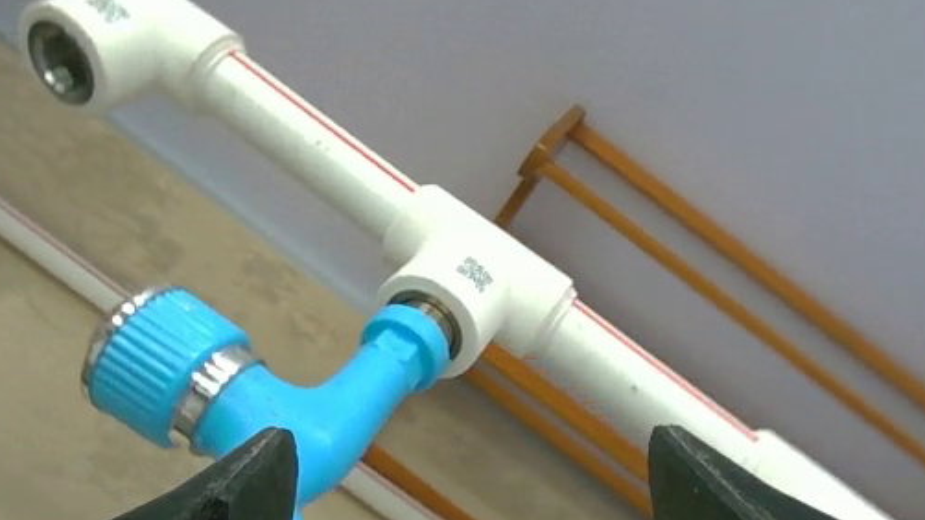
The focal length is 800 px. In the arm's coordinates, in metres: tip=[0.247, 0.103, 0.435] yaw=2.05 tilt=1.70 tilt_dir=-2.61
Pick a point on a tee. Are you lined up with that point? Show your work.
Tee: pixel (478, 281)
Going straight down, the gripper lands: below the picture
Error right in the picture ≈ 0.019 m
Error up in the picture ≈ 0.104 m
Picture right, in the arm's axes = (cos(yaw), sin(yaw)) = (cos(2.05), sin(2.05)) = (-0.461, 0.887)
Picture up, in the arm's axes = (-sin(yaw), cos(yaw)) = (-0.887, -0.461)
Move = error right * picture right + error up * picture up = 0.019 * (-0.461, 0.887) + 0.104 * (-0.887, -0.461) = (-0.101, -0.031) m
Target = tip + move = (0.247, 0.103) + (-0.101, -0.031) = (0.146, 0.072) m
Distance to move = sqrt((-0.101)^2 + (-0.031)^2) = 0.106 m
Lined up (within 0.02 m)? 0.106 >= 0.02, so no
